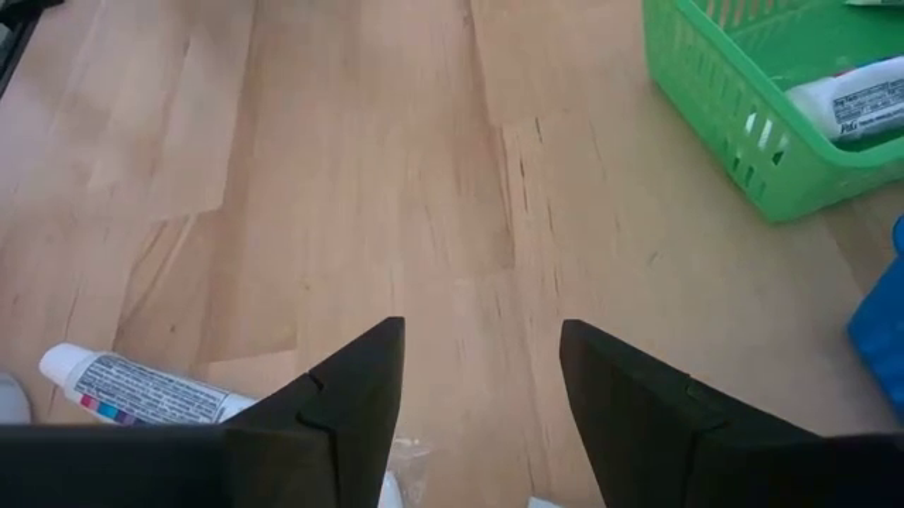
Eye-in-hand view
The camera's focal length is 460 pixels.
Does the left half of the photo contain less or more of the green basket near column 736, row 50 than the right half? less
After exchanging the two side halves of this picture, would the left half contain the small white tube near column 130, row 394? no
